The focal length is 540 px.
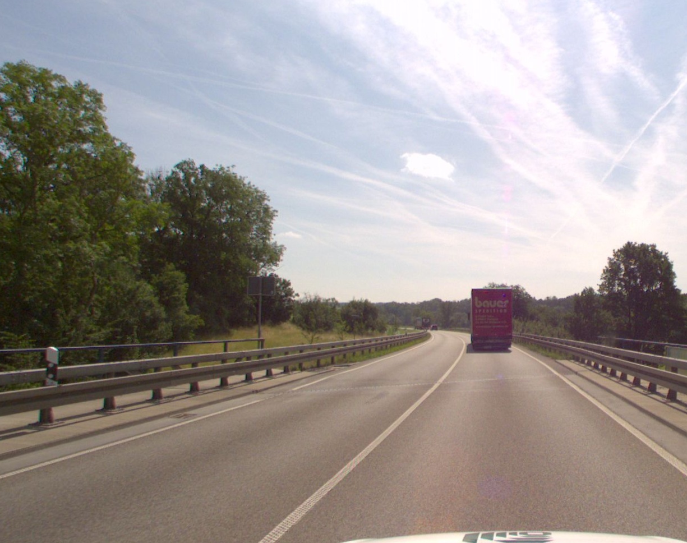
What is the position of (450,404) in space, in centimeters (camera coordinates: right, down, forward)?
(213, 260, 1057)

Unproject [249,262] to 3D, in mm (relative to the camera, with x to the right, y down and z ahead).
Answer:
(-10674, -960, 74952)

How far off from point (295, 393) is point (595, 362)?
991 cm

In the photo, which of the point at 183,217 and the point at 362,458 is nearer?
the point at 362,458

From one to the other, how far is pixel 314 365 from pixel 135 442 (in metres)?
13.4

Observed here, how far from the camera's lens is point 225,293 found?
3240 inches

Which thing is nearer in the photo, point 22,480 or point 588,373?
point 22,480

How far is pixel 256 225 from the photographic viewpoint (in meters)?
84.2

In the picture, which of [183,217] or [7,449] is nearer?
[7,449]

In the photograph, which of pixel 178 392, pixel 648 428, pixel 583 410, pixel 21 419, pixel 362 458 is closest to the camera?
pixel 362 458

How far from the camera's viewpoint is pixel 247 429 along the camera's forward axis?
8.86 meters

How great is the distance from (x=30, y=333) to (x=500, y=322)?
27791 mm

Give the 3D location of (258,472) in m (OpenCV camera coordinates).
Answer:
(-0.85, 2.14, 6.18)

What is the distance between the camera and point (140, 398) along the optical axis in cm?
1224

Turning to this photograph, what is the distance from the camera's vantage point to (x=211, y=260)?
7590 centimetres

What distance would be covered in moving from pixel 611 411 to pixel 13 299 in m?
37.7

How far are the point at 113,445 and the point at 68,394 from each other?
1.66 metres

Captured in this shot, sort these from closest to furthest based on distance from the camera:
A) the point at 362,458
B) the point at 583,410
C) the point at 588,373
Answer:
1. the point at 362,458
2. the point at 583,410
3. the point at 588,373

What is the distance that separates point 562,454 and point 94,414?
789 cm

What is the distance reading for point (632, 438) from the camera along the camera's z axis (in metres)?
6.31

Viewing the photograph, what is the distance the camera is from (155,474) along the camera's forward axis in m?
6.41

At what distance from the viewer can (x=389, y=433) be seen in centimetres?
782

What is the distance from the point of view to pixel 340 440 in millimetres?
7639
